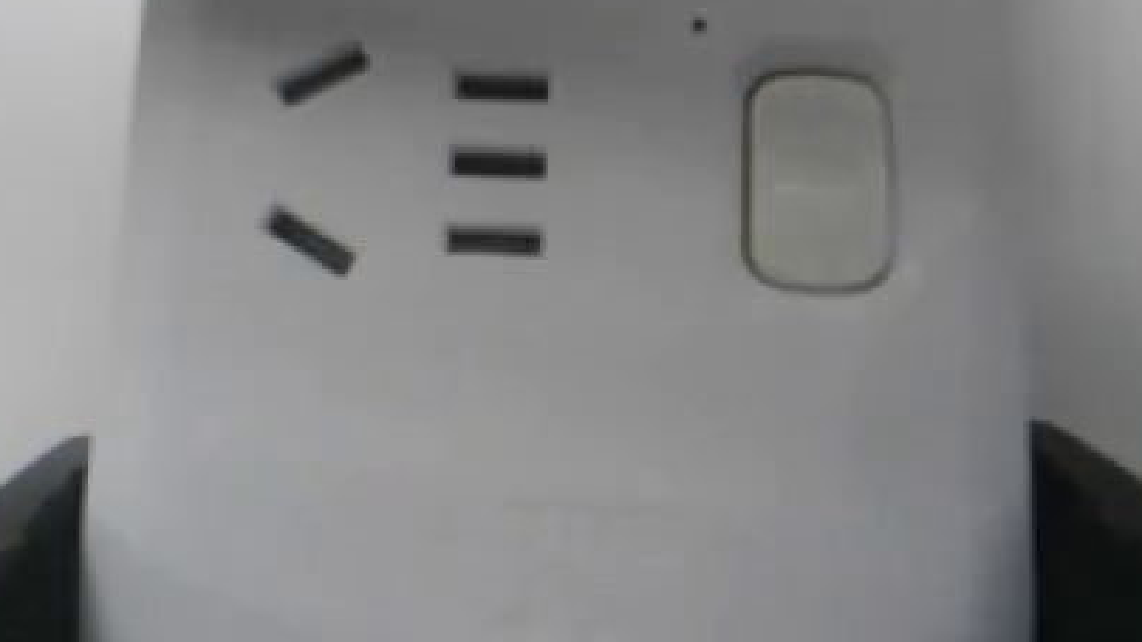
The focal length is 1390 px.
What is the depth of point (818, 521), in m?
0.097
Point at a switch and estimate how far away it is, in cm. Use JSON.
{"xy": [815, 173], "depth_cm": 10.3}
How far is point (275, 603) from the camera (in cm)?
9.6
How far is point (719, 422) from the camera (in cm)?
9.8
